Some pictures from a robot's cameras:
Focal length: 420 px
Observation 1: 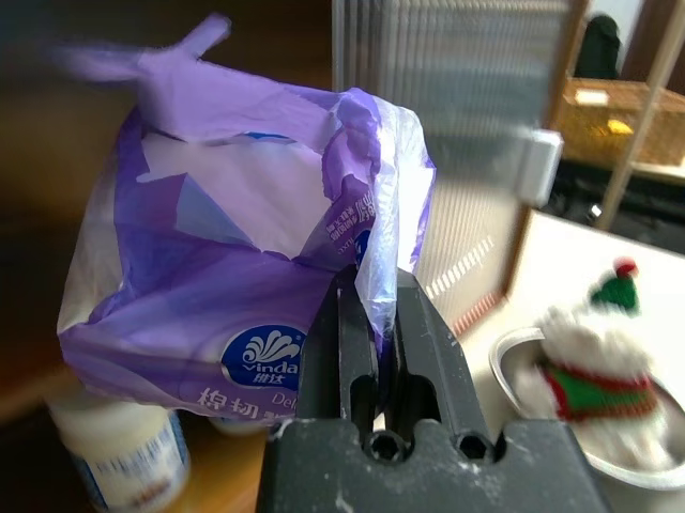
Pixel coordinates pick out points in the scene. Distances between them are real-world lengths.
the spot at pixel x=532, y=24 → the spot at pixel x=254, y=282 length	11.3 inches
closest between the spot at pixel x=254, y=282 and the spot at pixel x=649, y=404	The spot at pixel x=254, y=282
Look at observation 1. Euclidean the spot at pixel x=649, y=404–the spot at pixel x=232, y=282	13.0 inches
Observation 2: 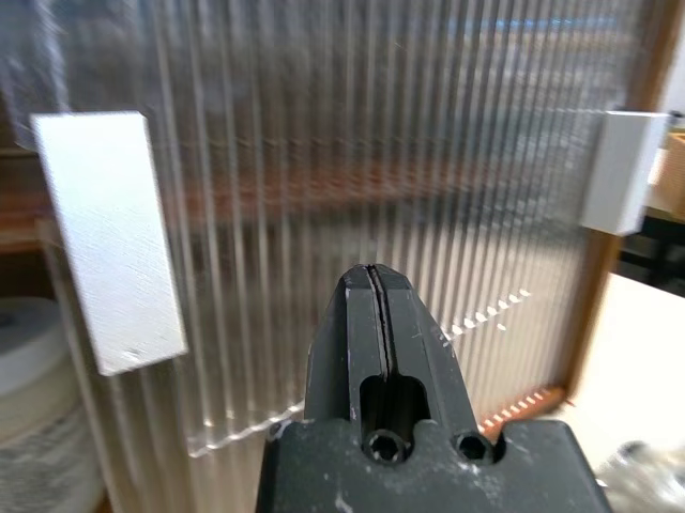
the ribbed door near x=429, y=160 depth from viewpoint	6.2 inches
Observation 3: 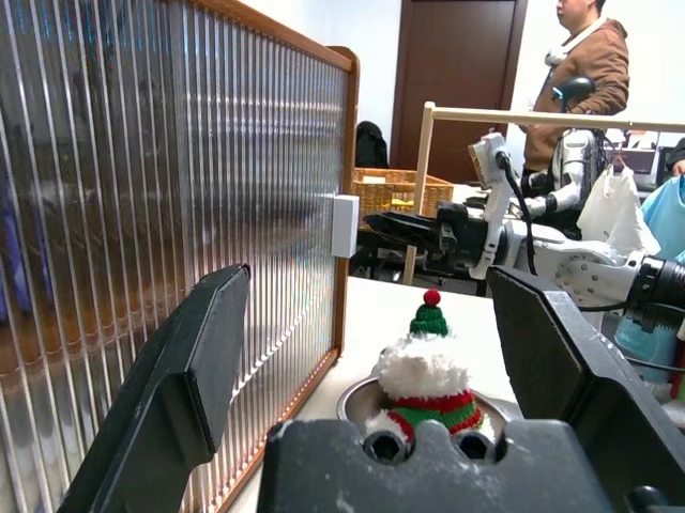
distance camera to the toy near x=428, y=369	12.3 inches
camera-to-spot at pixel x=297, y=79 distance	10.8 inches
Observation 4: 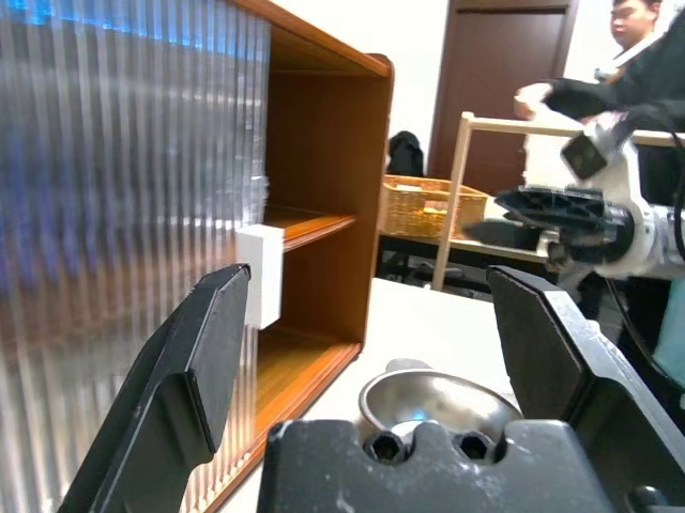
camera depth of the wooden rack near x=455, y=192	38.8 inches
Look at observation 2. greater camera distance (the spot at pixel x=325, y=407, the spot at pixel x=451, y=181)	The spot at pixel x=451, y=181
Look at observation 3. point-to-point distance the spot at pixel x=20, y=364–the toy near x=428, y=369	9.8 inches
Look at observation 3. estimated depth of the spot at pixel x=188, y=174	7.5 inches
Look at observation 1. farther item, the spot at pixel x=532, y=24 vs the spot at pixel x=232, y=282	The spot at pixel x=532, y=24
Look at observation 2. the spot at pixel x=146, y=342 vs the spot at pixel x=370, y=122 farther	The spot at pixel x=370, y=122
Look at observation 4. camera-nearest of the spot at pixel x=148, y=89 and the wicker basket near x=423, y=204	The spot at pixel x=148, y=89
